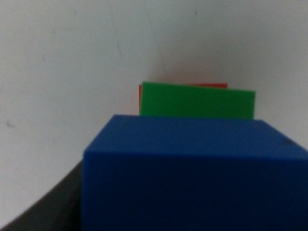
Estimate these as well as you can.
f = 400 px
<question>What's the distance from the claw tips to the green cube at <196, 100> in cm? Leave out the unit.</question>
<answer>6.5</answer>
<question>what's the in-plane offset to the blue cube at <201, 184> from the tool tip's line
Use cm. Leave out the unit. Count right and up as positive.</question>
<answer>[0.3, 1.7]</answer>
